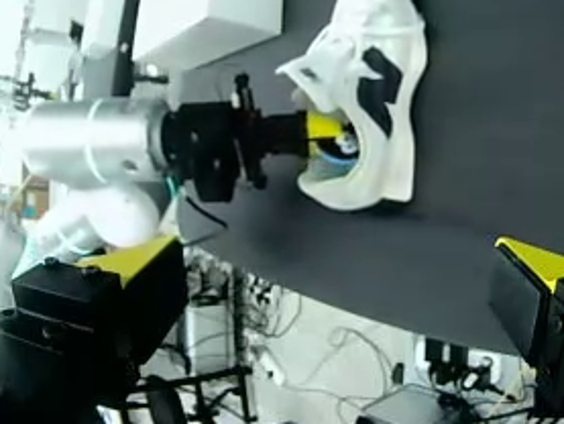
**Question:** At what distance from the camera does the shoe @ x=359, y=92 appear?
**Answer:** 42.3 centimeters.

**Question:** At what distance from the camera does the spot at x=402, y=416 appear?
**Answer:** 108.5 centimeters.

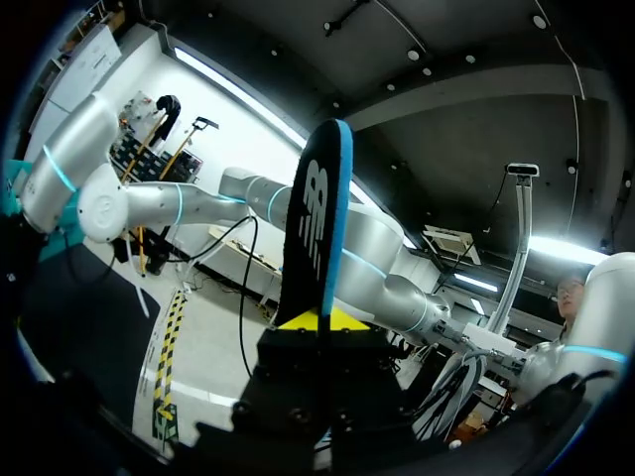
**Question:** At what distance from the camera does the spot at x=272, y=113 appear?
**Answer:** 262.3 centimeters.

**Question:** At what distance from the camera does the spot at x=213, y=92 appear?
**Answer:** 237.2 centimeters.

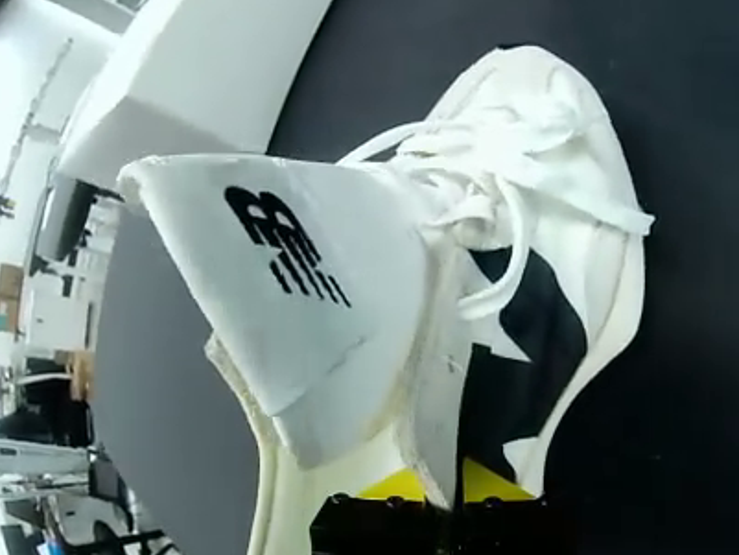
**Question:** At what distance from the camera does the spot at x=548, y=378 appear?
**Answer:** 15.9 centimeters.

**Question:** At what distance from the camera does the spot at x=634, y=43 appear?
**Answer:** 16.8 centimeters.

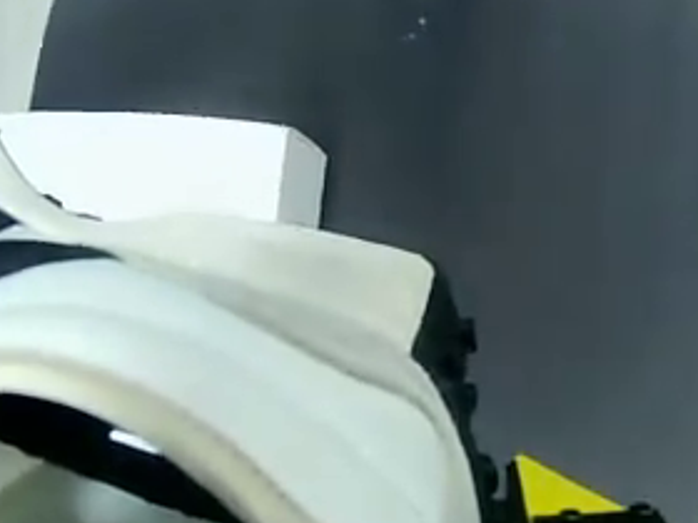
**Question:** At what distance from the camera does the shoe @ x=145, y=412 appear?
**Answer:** 7.3 centimeters.

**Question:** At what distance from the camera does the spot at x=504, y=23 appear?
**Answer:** 36.5 centimeters.

